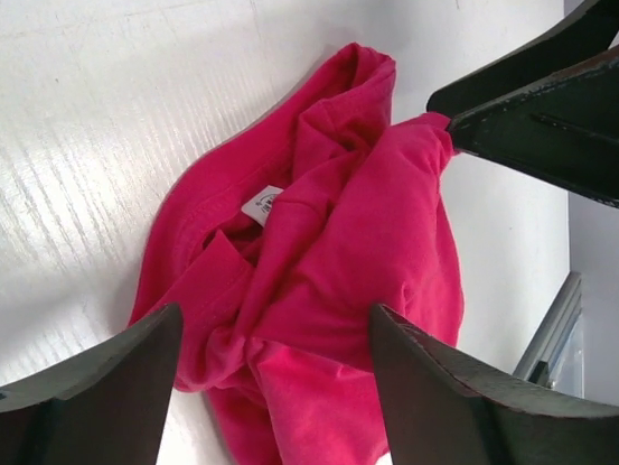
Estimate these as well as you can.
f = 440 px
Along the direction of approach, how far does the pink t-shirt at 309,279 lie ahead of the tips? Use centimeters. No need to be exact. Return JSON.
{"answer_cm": 2}
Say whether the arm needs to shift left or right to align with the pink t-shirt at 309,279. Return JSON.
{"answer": "right"}
